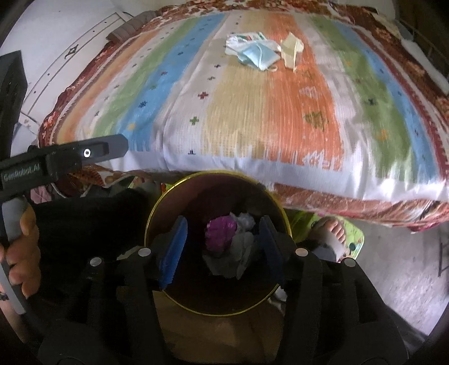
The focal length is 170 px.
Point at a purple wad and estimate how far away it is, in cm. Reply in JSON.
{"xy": [217, 231], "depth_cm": 45.2}
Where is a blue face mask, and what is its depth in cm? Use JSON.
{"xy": [256, 54], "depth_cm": 29.2}
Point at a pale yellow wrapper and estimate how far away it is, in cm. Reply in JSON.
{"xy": [291, 48], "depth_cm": 24.1}
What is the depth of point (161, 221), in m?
0.314
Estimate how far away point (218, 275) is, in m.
0.376
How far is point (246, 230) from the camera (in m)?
0.456
